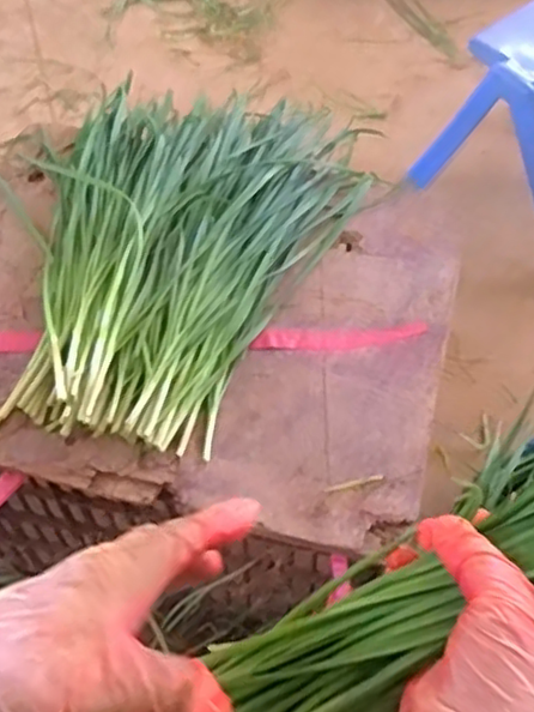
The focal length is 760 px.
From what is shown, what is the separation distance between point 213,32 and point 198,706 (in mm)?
1382

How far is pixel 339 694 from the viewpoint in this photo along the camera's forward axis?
0.382 m

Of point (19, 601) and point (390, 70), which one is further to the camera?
point (390, 70)

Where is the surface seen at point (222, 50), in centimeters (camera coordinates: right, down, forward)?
(-8.6, -58.7, 143.1)

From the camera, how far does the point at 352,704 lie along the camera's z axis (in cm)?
38.2

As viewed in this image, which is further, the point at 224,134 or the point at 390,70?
the point at 390,70

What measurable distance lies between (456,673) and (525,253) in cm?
91.0

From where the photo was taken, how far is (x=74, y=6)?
4.989ft

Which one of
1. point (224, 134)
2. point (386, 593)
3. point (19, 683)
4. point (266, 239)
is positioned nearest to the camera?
point (19, 683)

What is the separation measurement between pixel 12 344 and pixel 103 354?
0.342 ft

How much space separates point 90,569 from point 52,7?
1.458m

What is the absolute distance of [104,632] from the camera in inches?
13.40

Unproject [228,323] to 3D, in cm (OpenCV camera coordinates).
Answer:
(-3.2, -2.8, 63.0)

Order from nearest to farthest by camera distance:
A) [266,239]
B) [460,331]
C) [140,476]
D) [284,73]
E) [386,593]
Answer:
[386,593], [140,476], [266,239], [460,331], [284,73]

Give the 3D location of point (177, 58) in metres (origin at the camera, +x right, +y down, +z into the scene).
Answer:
(-0.169, -0.563, 1.408)

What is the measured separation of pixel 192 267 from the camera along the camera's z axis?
2.113ft

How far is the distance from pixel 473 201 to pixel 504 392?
388 mm

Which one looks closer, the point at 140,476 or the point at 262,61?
the point at 140,476

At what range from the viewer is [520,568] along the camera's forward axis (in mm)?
371

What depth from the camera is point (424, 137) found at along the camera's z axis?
1.300m

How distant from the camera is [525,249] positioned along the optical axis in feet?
3.757

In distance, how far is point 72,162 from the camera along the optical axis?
758 mm

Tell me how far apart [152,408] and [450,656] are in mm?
300
